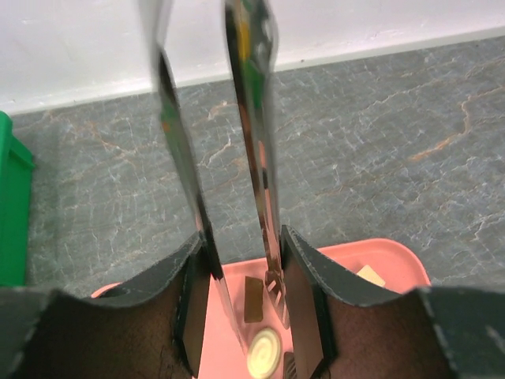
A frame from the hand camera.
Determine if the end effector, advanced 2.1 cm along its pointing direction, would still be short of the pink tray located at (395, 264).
Yes.
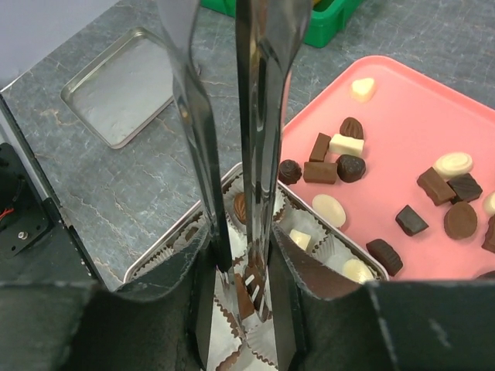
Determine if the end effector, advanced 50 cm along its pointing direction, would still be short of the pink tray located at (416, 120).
No.
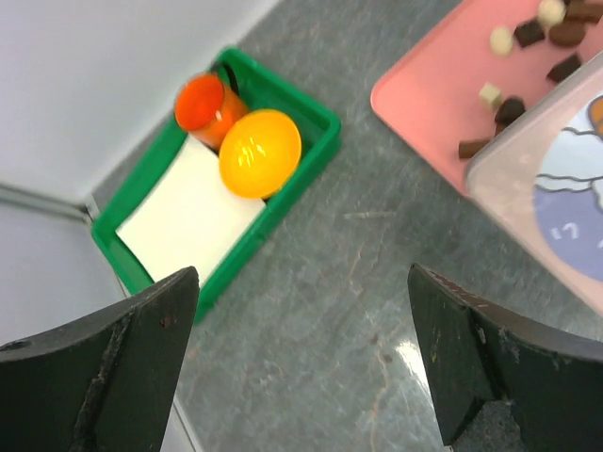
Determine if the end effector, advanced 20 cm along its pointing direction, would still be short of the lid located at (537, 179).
No.
